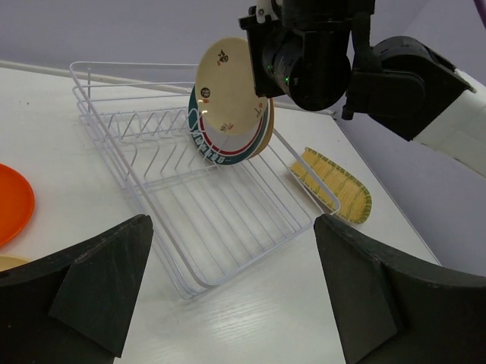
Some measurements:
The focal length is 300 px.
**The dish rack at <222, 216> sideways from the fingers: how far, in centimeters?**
My estimate is 3.5 cm left.

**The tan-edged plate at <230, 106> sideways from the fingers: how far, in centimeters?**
My estimate is 1.8 cm left.

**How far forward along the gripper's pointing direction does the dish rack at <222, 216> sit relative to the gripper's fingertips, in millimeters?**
212 mm ahead.

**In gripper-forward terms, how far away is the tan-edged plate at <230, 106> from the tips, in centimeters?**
About 34.3 cm, forward only.

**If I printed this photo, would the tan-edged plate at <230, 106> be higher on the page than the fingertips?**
Yes.

